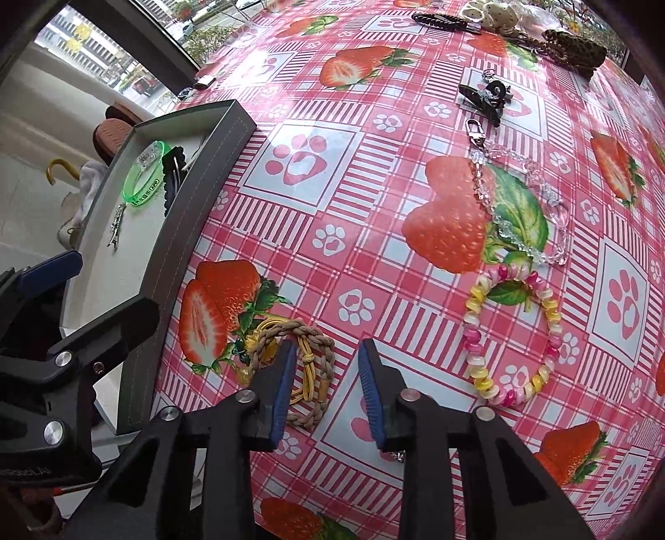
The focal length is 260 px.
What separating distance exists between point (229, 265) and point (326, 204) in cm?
7.5

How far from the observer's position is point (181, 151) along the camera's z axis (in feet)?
0.618

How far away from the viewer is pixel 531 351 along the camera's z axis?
0.100 metres

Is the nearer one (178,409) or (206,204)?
(178,409)

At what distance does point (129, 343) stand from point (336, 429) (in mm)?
112

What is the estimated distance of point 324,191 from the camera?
15.2 cm

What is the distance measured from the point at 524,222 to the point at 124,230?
1.160 feet

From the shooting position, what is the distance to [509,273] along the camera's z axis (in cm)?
10.6

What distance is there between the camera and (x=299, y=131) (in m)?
0.168

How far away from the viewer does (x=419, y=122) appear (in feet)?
0.466

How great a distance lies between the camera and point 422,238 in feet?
0.424

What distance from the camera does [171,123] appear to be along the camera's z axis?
20.1 centimetres

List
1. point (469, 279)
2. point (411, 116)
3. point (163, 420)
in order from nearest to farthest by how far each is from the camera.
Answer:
point (163, 420) → point (469, 279) → point (411, 116)

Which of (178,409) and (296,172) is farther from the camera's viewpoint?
(296,172)

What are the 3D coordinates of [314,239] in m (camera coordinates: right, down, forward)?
(-0.007, -0.026, 0.148)

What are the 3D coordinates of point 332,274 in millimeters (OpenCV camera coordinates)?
(4, -5, 141)

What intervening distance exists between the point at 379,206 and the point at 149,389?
22.2 centimetres

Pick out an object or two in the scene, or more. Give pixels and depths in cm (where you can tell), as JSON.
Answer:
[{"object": "beaded bracelet", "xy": [513, 335]}, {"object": "table", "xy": [373, 208], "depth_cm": 14.1}, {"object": "braided rope bracelet", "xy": [323, 368]}]
